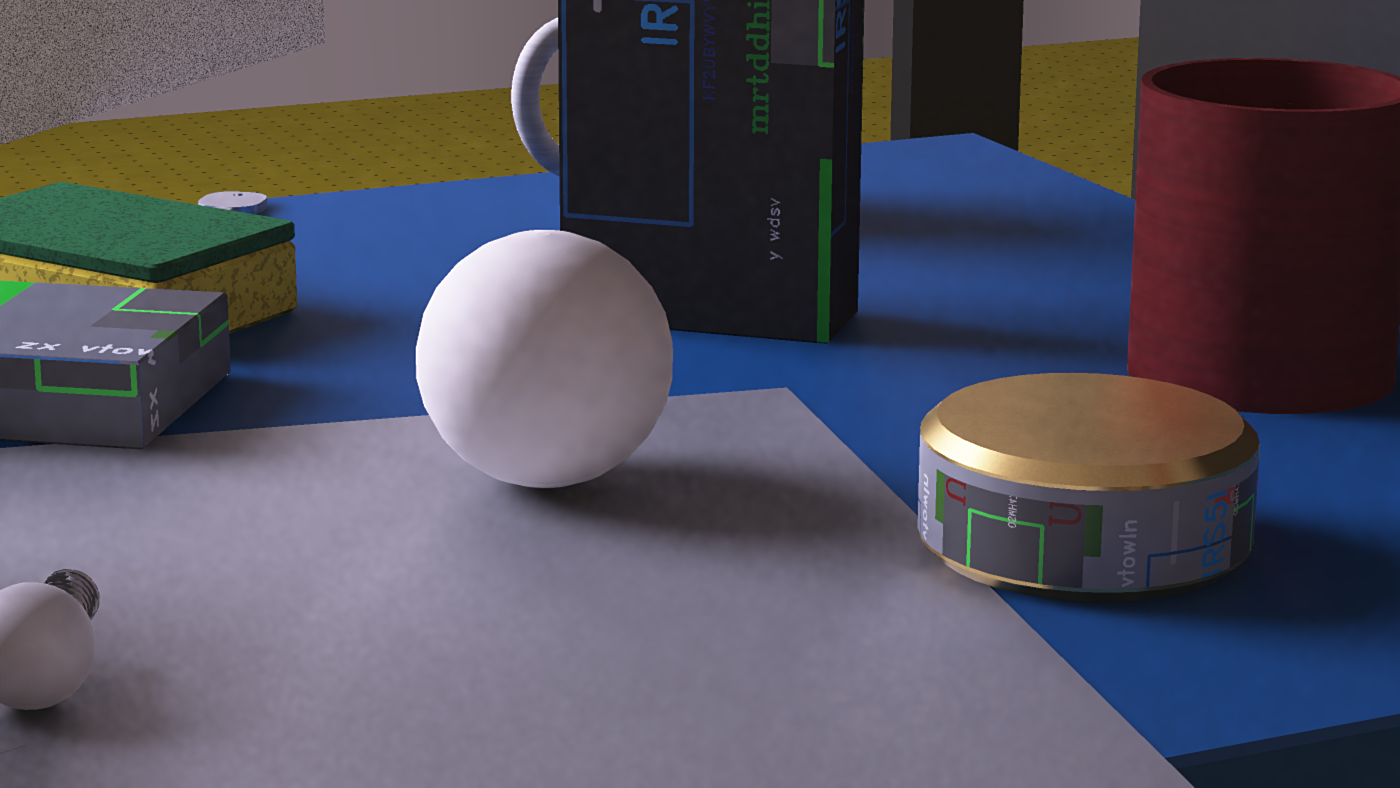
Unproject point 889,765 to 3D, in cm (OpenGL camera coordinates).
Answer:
(4.0, -7.9, -63.6)

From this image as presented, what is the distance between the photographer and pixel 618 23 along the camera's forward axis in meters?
0.931

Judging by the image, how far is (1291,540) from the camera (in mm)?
772

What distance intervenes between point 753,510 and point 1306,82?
25.0cm

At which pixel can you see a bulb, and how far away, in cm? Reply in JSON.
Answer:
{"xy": [46, 639], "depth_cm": 64.9}

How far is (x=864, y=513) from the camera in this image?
31.07 inches

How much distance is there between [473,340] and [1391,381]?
0.292m

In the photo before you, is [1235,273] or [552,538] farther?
[1235,273]

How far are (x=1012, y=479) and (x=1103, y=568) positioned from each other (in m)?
0.031

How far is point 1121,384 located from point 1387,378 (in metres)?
0.144

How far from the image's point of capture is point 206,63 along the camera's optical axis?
5.622m

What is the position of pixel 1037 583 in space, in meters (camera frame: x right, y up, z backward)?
(0.082, -0.046, -0.726)

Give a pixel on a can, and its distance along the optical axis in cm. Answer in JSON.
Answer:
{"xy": [1087, 486], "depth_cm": 71.6}

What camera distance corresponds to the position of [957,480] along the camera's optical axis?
73.4 cm

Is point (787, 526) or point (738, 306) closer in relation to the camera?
point (787, 526)

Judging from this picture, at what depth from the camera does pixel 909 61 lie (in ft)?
8.337

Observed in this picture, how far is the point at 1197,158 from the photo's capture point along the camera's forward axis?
2.833 feet

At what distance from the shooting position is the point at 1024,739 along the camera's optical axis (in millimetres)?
650

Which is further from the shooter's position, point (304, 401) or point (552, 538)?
point (304, 401)
